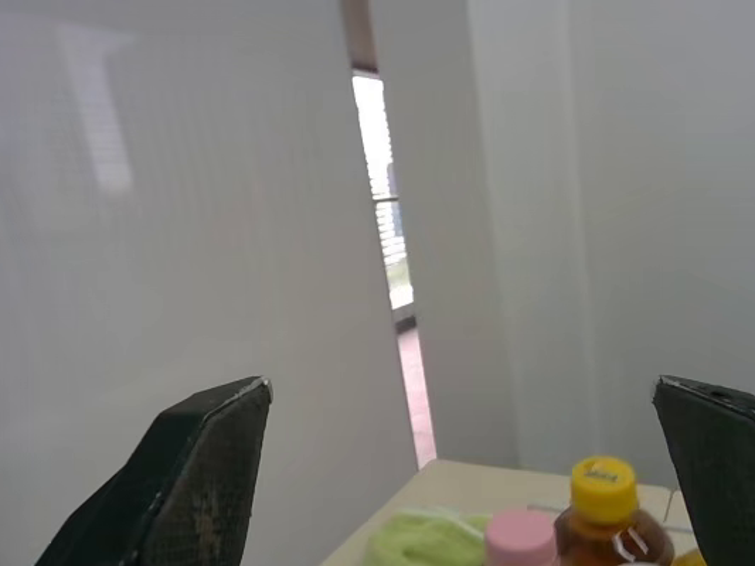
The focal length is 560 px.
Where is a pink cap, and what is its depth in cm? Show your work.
Location: (521, 555)
Endpoints: (486, 546), (555, 546)
Size in the image = 555 - 486 = 69 px
Actual size ≈ 2.8 cm
Distance = focal length × actual size / size in the image = 560 × 2.8 / 69 = 22.7 cm
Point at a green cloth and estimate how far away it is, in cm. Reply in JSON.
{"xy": [424, 552], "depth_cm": 57.6}
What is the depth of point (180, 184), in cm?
65.9
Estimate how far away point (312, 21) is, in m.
0.799
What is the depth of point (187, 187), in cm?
66.7
